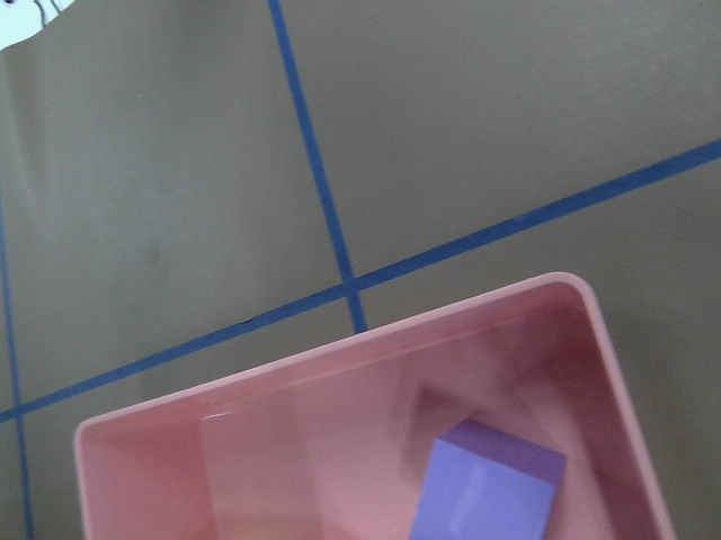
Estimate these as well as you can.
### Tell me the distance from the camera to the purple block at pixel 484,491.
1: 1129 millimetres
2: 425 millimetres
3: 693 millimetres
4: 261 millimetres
4

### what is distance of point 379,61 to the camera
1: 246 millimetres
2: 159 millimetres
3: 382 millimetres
3

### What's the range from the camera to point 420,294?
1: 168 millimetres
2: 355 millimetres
2

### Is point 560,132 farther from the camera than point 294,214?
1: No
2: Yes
1

